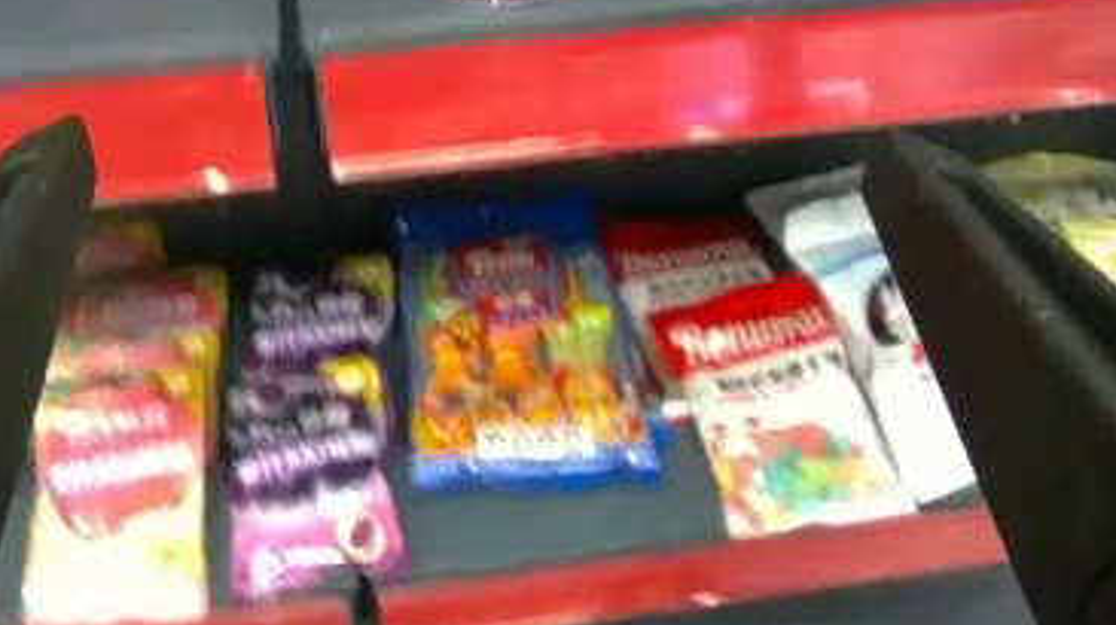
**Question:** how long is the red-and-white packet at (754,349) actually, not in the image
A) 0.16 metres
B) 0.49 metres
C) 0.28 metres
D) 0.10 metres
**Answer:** A)

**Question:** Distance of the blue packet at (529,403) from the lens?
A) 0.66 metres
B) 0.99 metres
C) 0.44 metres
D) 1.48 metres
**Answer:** A)

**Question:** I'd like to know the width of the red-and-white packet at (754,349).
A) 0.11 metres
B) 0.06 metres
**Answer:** A)

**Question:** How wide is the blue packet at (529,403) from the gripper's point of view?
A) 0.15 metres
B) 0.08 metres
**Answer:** A)

